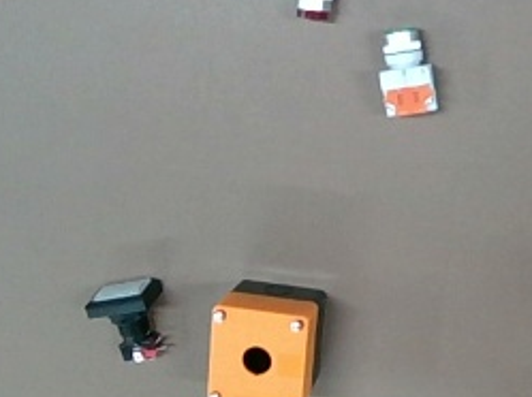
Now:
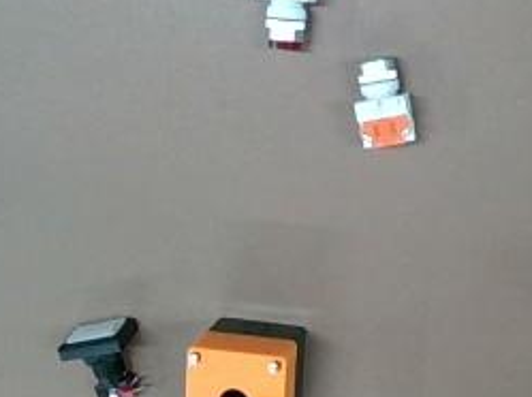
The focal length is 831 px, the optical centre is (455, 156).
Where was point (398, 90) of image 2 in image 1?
[421, 61]
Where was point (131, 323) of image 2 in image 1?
[156, 284]
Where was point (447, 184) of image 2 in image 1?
[467, 154]
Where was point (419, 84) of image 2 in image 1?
[442, 55]
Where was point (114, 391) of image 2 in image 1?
[138, 349]
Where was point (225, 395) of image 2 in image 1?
[248, 353]
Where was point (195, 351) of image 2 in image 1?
[220, 308]
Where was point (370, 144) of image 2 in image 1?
[393, 112]
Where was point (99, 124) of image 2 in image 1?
[129, 89]
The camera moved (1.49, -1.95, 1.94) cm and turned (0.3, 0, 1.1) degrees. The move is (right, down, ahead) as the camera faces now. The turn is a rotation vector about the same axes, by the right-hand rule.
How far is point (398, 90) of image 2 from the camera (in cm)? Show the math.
Match in image 1: (421, 61)
Lens distortion: small
Without the rotation = (421, 61) rotated by (-0.3, 0, -1.1) degrees = (419, 66)
Parallax in y = 66 - 90 = -24 px
Pixels from centre = 66 - 156 = -90 px
Depth = (focal length × move down - pixels from centre × move ahead) / parallax = (831 × (-1.95) - (-90) × 1.94) / (-24) = (-1620.45 - (-174.6)) / (-24) = -1445.85 / (-24) = 60.2 cm
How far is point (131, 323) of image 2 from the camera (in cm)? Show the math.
Match in image 1: (156, 284)
Lens distortion: small
Without the rotation = (156, 284) rotated by (-0.3, 0, -1.1) degrees = (158, 294)
Parallax in y = 294 - 323 = -29 px
Pixels from centre = 294 - 156 = 138 px
Depth = (focal length × move down - pixels from centre × move ahead) / parallax = (831 × (-1.95) - 138 × 1.94) / (-29) = (-1620.45 - 267.72) / (-29) = -1888.17 / (-29) = 65.1 cm
